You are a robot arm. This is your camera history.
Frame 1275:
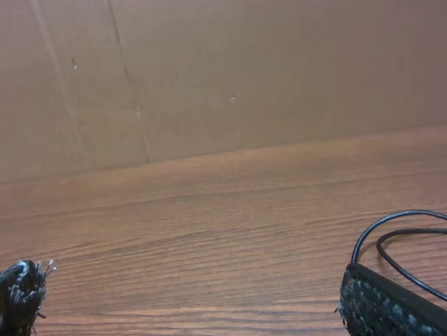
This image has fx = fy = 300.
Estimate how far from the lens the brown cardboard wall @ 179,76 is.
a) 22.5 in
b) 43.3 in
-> a) 22.5 in
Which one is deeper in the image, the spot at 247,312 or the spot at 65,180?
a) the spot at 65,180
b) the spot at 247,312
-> a) the spot at 65,180
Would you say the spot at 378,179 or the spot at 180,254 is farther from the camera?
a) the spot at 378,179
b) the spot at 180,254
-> a) the spot at 378,179
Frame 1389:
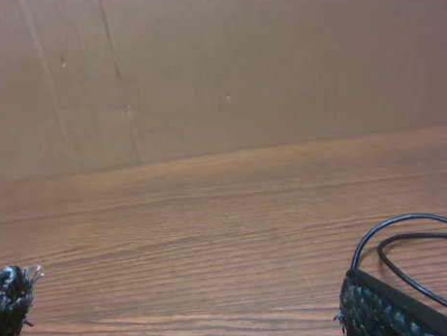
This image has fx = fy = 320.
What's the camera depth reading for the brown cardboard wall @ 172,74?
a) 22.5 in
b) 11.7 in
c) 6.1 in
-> a) 22.5 in
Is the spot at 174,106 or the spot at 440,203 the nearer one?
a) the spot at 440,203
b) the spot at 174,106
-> a) the spot at 440,203
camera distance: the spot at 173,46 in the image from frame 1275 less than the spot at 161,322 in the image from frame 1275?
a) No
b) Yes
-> a) No
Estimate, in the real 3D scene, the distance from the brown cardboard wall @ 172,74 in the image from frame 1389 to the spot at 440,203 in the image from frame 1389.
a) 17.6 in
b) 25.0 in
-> a) 17.6 in
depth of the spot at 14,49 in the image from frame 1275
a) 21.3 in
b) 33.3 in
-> a) 21.3 in
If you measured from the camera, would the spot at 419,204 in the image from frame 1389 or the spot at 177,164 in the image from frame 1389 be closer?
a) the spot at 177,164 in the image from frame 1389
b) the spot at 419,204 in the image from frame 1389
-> b) the spot at 419,204 in the image from frame 1389
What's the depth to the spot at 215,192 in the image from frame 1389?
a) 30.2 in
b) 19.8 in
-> b) 19.8 in
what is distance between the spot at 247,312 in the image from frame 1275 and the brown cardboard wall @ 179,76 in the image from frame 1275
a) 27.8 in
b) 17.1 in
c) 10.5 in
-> b) 17.1 in
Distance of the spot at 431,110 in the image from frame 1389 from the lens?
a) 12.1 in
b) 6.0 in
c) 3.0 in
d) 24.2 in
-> d) 24.2 in
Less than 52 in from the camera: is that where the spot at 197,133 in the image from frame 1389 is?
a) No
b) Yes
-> b) Yes
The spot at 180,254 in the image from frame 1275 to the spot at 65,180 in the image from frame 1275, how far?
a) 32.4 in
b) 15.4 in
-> b) 15.4 in
